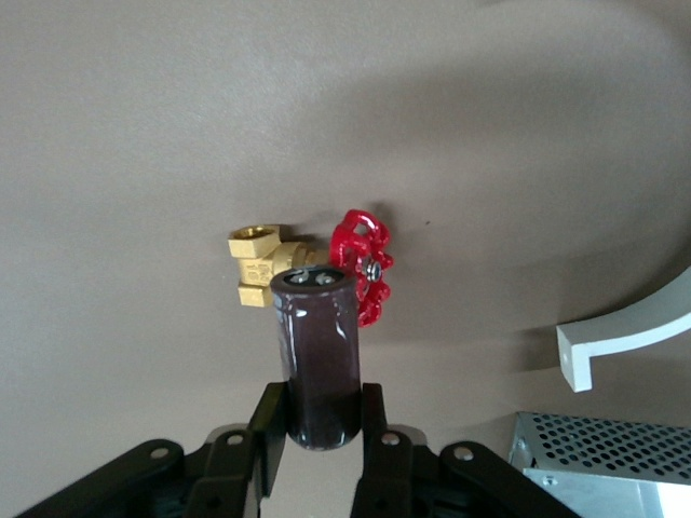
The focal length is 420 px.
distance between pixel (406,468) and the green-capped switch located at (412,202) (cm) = Can't see any green-capped switch.
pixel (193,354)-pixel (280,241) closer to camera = pixel (280,241)
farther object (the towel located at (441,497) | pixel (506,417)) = Not visible.
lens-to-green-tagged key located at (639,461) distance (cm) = Not found.
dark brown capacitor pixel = (315,356)
